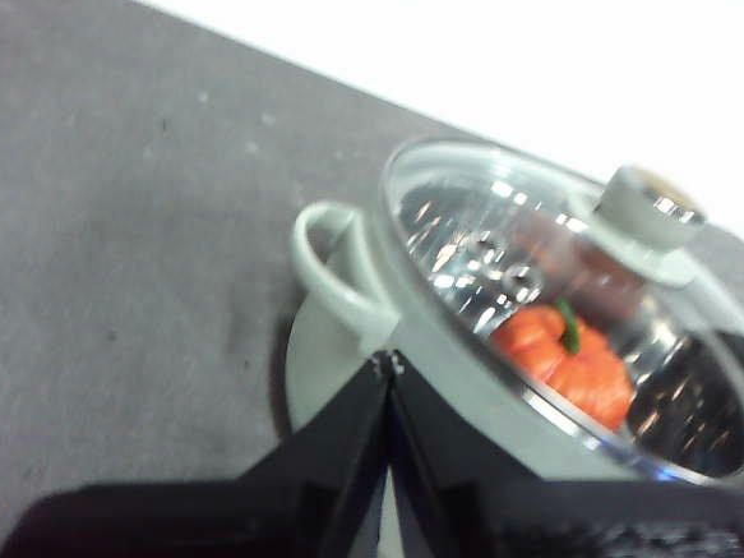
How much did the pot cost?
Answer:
I can't tell the pot's price from a photo.
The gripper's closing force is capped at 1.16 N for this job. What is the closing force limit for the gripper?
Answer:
The gripper's closing force is limited to 1.16 N.
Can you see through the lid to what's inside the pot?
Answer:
Yes, it's see-through.
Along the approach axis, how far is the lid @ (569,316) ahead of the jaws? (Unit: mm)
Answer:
165
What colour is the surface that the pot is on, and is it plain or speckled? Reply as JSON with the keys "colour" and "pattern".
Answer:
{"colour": "grey", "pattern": "speckled"}
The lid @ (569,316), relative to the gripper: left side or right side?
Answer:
right
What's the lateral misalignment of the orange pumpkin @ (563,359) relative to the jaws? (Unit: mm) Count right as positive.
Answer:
90
